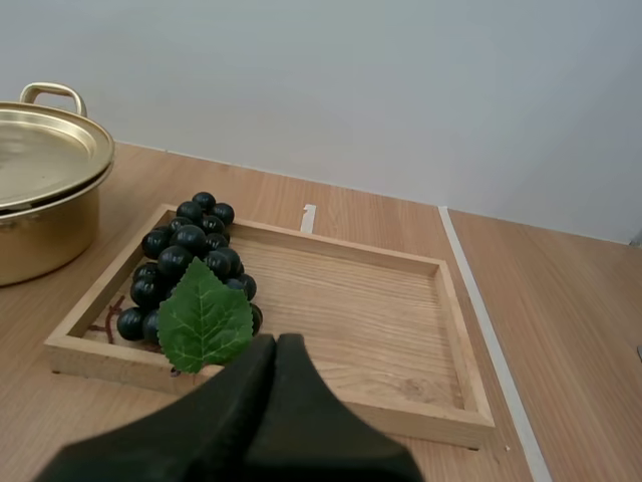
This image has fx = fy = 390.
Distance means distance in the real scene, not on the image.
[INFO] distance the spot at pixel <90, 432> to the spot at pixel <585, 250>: 53 centimeters
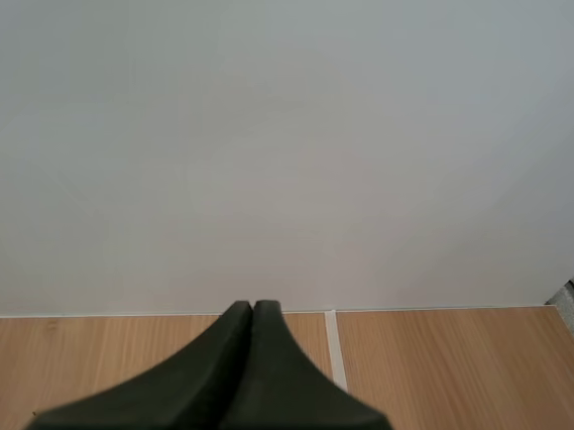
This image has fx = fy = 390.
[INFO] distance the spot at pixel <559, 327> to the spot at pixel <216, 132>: 43 centimeters
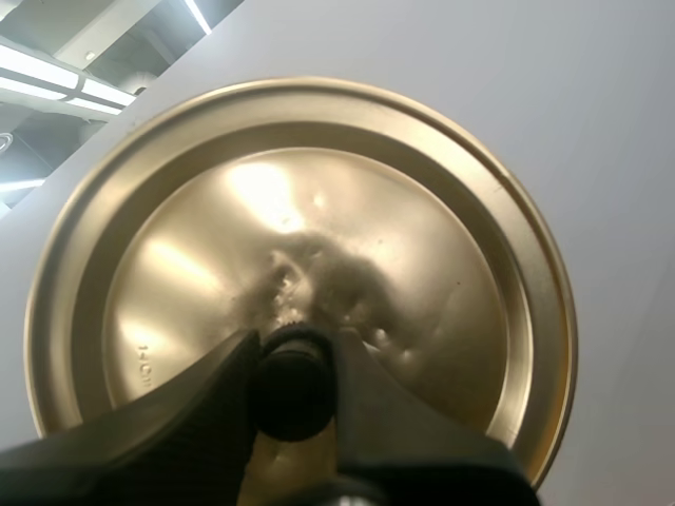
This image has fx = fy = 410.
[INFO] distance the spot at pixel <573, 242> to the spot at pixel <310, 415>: 41 centimeters
